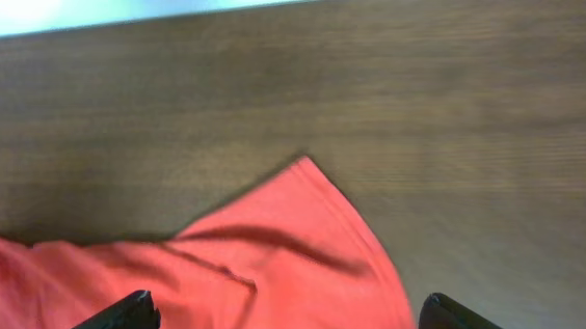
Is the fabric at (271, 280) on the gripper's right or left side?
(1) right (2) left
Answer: 2
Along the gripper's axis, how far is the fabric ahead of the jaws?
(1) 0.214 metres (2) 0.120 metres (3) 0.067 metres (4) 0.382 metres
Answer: 2
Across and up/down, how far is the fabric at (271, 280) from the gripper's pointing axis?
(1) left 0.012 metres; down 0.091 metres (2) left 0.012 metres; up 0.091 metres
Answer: 1
